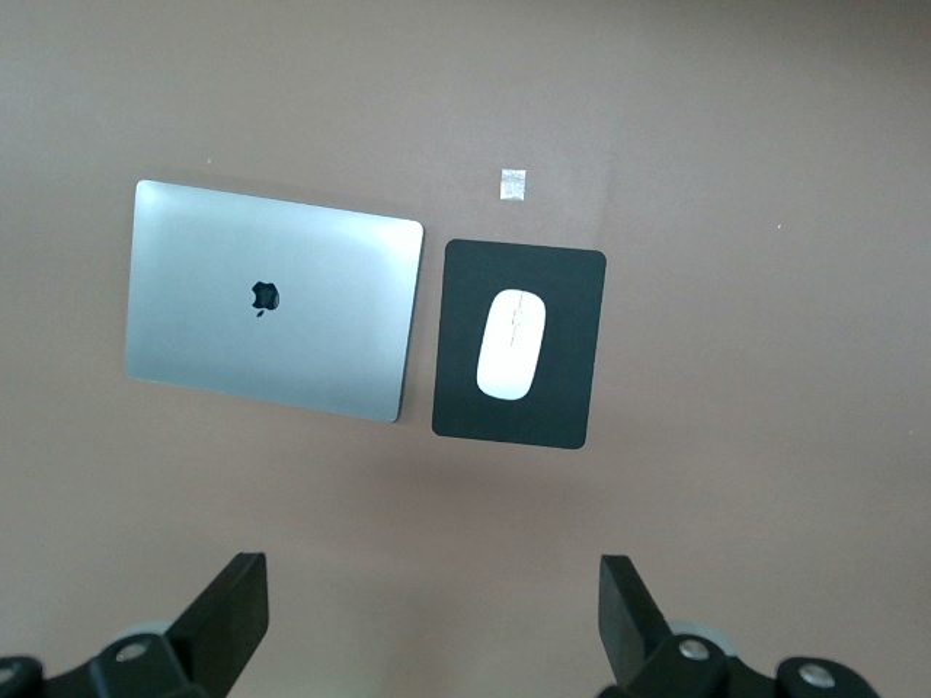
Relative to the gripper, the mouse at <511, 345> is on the right.
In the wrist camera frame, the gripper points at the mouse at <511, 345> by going up.
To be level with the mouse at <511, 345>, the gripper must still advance 42.4 cm.
